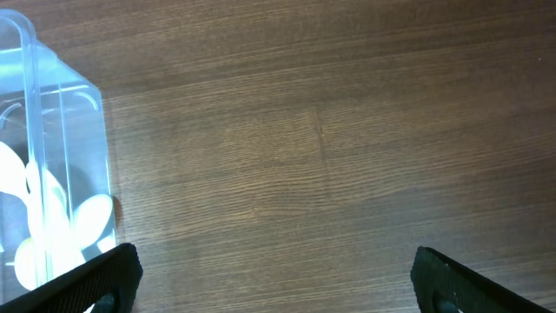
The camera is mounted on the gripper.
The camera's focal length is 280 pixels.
how far from the white spoon near (91, 216) are the gripper tips right now
1: 12.6 cm
2: 6.9 cm
3: 3.8 cm
4: 23.0 cm
4
Left or right: where is the container near (56, 212) relative to the jaws?
1: right
2: left
2
gripper pushed 20 cm where it points... still short of the container near (56, 212)?
1: No
2: Yes
1
